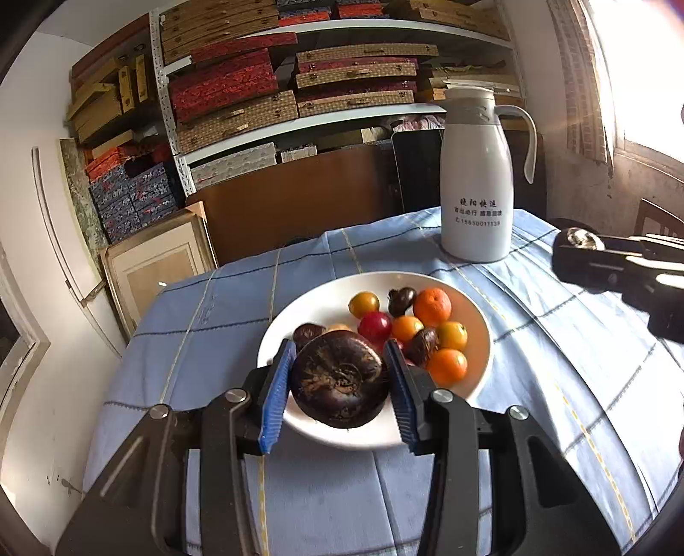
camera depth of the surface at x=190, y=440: 6.2 cm.
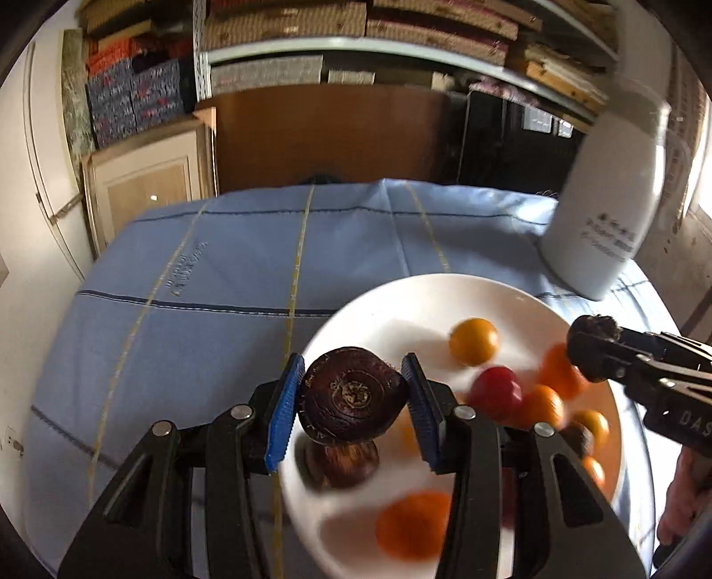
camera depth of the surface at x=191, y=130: 67.8 cm.
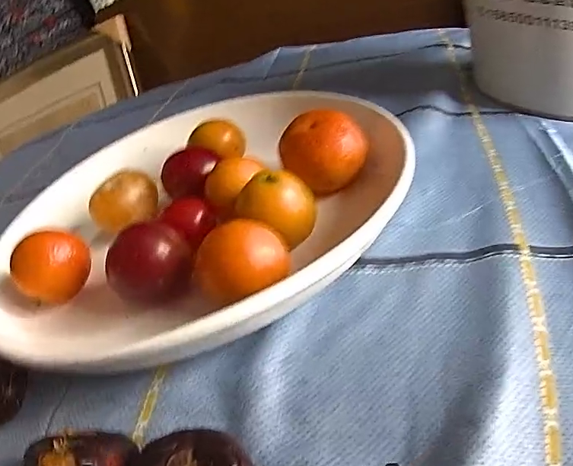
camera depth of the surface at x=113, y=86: 112.0 cm.
